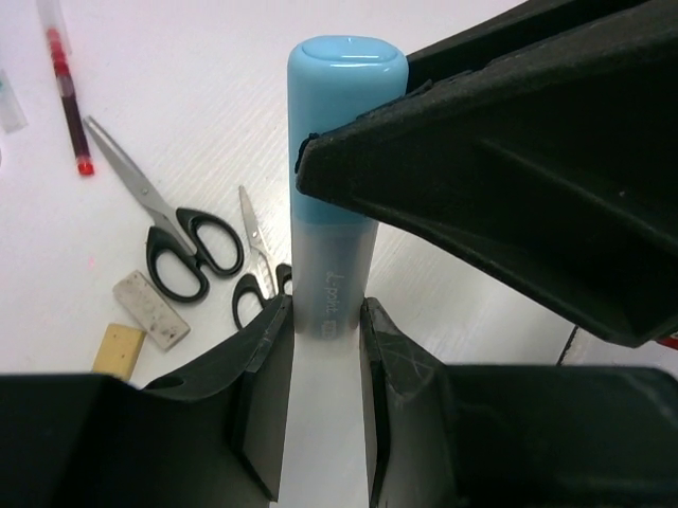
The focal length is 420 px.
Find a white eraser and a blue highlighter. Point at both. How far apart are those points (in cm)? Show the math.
White eraser: pixel (163, 325), depth ~ 26.9 cm
Blue highlighter: pixel (342, 76), depth ~ 7.7 cm
Gap in the image plane ~ 14.0 cm
Depth gap = 26.9 - 7.7 = 19.2 cm
Distance = sqrt(gap in the image plane**2 + depth gap**2) = sqrt(14.0**2 + 19.2**2) = 23.8 cm
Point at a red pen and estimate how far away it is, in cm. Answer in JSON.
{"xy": [48, 16], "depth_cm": 30.2}
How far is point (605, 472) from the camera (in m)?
0.029
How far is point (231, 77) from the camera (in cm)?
32.1
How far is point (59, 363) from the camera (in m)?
0.262
